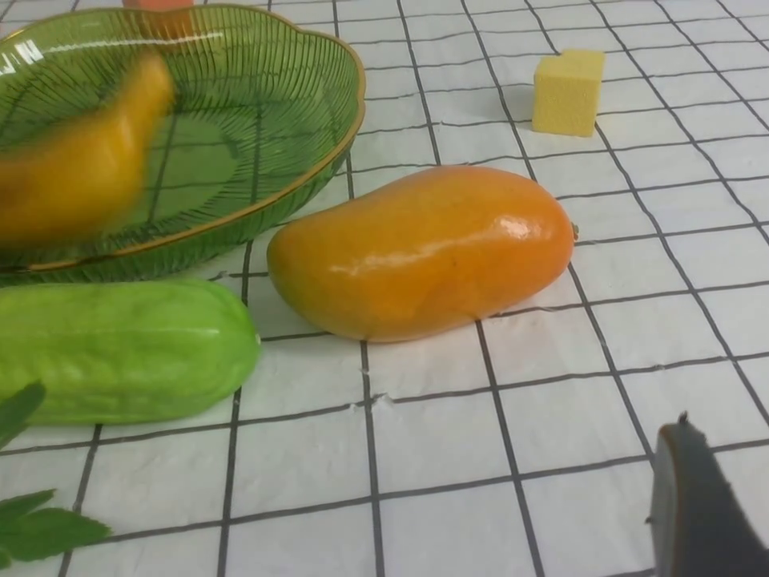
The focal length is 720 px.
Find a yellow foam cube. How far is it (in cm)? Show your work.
Position in the image: (567, 89)
Opposite edges: (562, 135), (571, 49)
Span in pixels = √((571 - 562)² + (135 - 49)²) = 86 px
Physical span ≈ 4.8 cm
Distance = focal length × physical span / span in pixels = 720 × 4.8 / 86 = 40.2 cm
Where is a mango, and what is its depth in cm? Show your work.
Position in the image: (420, 248)
Opposite edges: (288, 303), (561, 205)
Span in pixels = √((561 - 288)² + (303 - 205)²) = 290 px
Physical span ≈ 11.4 cm
Distance = focal length × physical span / span in pixels = 720 × 11.4 / 290 = 28.3 cm
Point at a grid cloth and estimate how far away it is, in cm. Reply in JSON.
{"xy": [667, 264], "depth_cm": 33.3}
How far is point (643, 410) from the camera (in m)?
0.269
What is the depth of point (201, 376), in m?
0.247
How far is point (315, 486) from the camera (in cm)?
24.4
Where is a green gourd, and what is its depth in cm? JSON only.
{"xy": [98, 352], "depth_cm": 23.7}
